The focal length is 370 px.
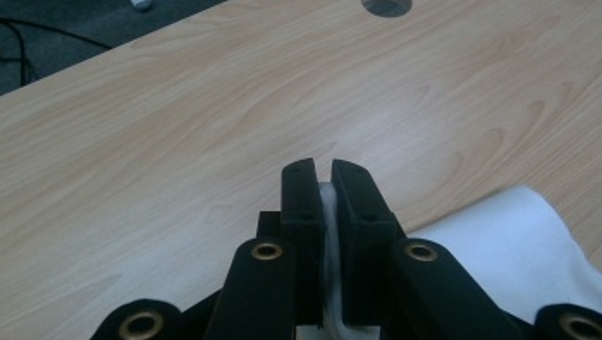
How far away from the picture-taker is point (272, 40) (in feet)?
1.11

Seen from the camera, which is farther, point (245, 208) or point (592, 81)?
point (592, 81)

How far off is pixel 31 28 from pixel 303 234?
1.67m

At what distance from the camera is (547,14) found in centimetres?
35.9

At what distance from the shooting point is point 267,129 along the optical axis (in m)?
0.29

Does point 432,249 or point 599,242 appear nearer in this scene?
point 432,249

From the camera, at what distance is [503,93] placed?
31.4 centimetres

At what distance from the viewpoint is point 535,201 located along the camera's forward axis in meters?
0.25

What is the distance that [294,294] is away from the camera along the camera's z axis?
6.2 centimetres

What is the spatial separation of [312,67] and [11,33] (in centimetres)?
150.3

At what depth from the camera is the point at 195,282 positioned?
9.40 inches

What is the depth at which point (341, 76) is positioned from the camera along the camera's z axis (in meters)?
0.32

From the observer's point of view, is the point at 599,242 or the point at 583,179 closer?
the point at 599,242

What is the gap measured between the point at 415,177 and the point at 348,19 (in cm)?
17.0

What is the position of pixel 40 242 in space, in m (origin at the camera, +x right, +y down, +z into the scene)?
(-0.178, 0.050, 0.247)

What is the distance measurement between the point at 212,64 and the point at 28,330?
9.21 inches

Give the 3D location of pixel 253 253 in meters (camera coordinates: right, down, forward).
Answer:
(-0.009, 0.016, 0.070)
